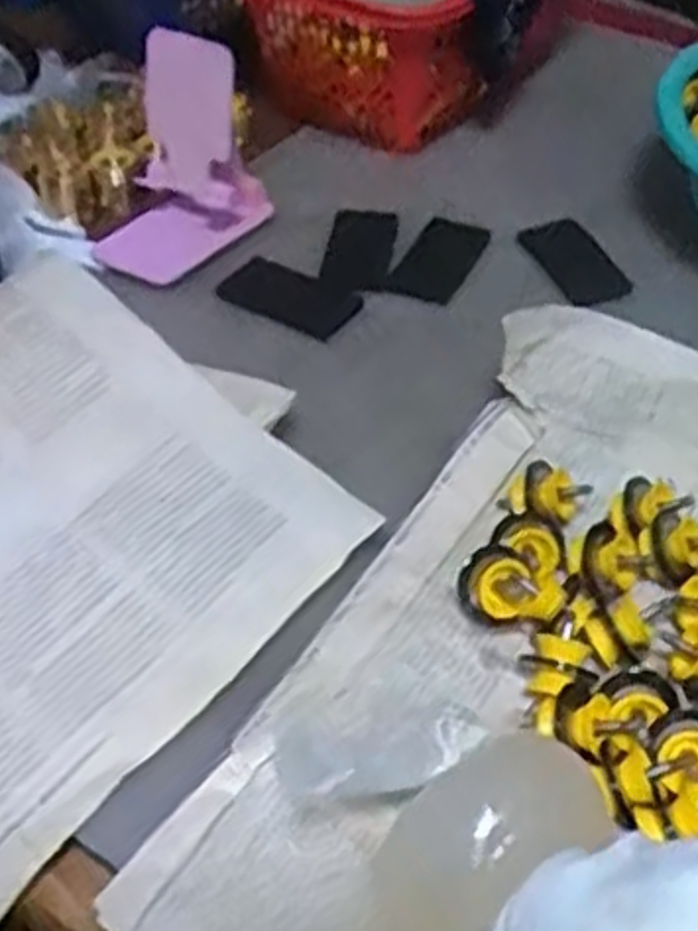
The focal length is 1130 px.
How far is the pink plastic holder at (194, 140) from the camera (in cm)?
67.3
